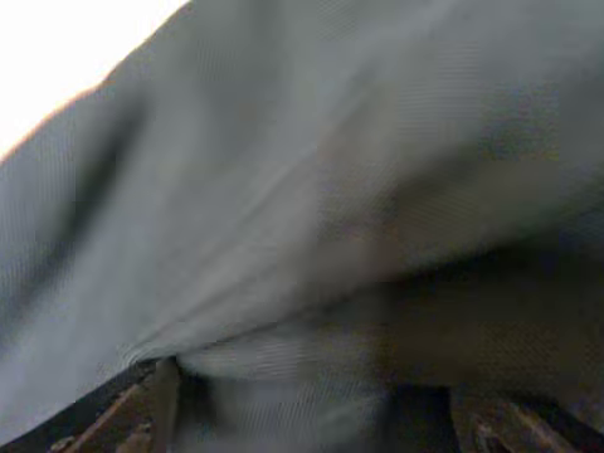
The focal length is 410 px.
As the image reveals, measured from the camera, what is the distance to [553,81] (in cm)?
8.1

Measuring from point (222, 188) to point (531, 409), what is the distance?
0.08 meters

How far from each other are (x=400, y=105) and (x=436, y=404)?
0.229ft

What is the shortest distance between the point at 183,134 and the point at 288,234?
0.04 m

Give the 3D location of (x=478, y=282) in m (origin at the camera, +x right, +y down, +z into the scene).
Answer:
(0.039, 0.012, 0.089)

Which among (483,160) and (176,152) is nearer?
(483,160)

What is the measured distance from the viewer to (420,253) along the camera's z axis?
3.49 inches

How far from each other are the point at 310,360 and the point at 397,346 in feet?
0.07

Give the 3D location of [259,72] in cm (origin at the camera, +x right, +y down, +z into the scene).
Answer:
(-1.1, -4.0, 10.6)

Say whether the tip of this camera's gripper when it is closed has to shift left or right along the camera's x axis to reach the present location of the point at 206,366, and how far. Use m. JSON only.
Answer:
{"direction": "left", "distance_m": 0.026}

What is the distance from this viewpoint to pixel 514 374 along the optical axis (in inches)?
3.27

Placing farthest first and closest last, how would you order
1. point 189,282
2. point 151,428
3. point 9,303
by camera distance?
point 9,303 → point 189,282 → point 151,428

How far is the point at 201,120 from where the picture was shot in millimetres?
110

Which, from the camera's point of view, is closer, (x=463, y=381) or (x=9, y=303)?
(x=463, y=381)

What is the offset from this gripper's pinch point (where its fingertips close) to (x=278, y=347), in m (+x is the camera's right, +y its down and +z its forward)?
(-0.008, -0.006, 0.001)

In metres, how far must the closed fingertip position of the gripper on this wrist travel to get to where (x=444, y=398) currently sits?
0.03

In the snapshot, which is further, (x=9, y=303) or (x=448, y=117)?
(x=9, y=303)

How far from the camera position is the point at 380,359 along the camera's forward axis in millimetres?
91

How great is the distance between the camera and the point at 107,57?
118 millimetres

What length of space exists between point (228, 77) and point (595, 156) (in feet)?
0.29

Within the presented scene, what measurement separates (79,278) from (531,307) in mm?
119

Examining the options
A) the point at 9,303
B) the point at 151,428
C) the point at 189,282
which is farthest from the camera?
the point at 9,303

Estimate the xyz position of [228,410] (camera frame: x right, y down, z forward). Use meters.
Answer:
(-0.018, 0.046, 0.102)

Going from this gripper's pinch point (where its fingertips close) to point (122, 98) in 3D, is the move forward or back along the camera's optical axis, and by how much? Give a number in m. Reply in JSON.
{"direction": "forward", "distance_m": 0.021}

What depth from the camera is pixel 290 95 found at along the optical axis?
0.10 m

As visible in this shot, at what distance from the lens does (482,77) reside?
8.4cm

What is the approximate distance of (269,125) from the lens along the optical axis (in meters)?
0.10
